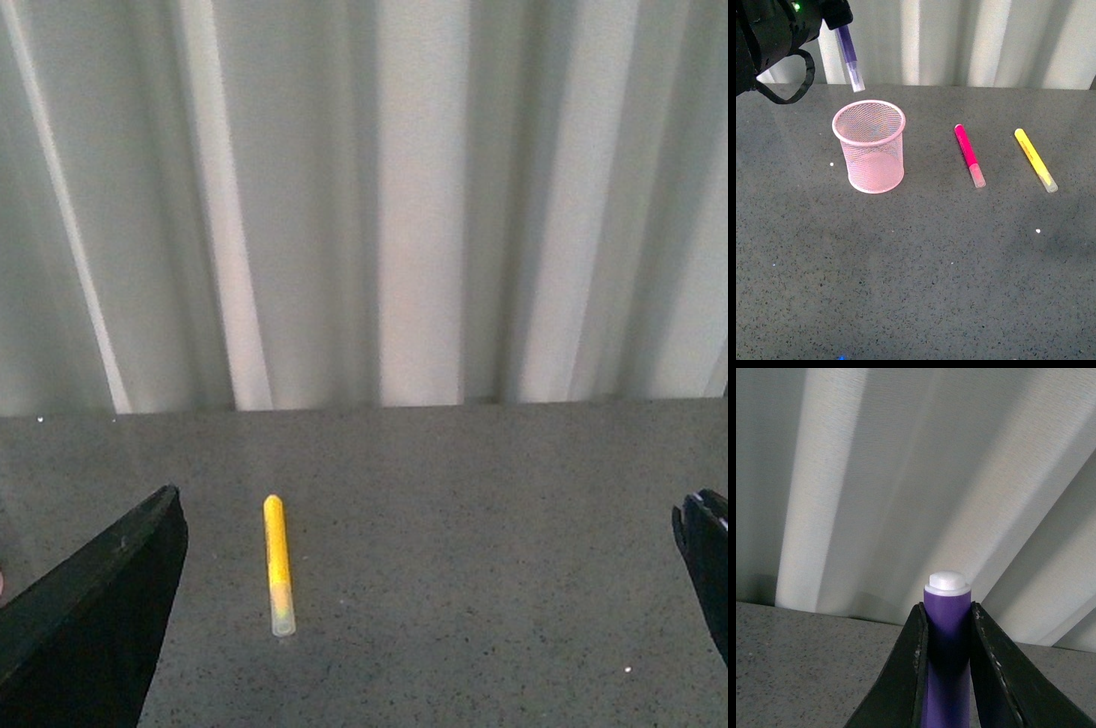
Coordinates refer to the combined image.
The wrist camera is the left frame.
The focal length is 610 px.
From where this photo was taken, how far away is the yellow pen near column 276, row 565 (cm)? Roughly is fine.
46 centimeters
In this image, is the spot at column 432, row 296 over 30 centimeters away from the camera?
yes
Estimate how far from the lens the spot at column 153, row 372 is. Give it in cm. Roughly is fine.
66 centimeters
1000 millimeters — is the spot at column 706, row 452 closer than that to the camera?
yes
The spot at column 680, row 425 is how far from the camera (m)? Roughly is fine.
0.63 meters
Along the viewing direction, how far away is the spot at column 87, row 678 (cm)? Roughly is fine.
7 centimeters
